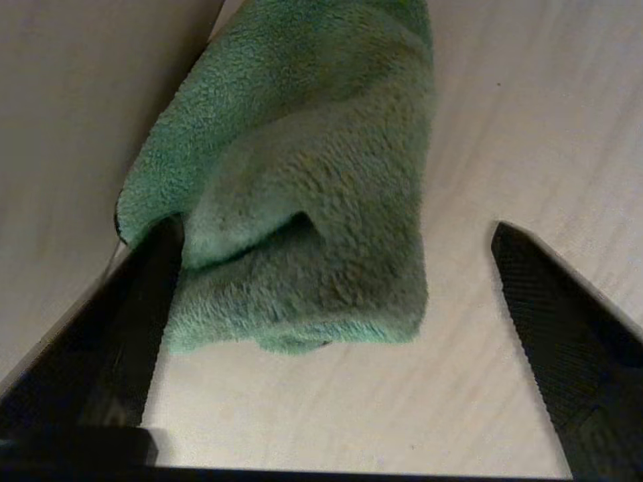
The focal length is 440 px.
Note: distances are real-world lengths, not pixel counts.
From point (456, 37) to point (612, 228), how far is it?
4.20 inches

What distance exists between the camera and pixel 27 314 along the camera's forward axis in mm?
165

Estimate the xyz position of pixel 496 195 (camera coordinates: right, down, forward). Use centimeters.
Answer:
(7.6, -2.0, 19.4)

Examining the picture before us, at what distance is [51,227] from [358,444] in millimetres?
166

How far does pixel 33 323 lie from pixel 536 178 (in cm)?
22.0

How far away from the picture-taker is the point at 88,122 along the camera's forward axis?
14.6 cm

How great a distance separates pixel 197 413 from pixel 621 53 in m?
0.25

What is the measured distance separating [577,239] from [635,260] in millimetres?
27

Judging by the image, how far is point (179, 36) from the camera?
172 mm

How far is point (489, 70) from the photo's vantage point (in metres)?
0.19

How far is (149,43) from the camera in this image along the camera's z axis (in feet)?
0.52

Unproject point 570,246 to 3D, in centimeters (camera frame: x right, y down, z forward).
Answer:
(10.9, 0.3, 19.6)

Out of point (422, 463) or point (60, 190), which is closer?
point (60, 190)

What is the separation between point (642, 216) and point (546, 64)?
3.06 inches

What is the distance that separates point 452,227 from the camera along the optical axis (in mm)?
196

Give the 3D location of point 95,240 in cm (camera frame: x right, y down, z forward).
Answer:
(-10.0, 0.0, 18.6)

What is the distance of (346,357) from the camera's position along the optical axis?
0.20 meters

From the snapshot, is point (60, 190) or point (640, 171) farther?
point (640, 171)

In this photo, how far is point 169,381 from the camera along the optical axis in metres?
0.21

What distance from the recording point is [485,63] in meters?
0.19
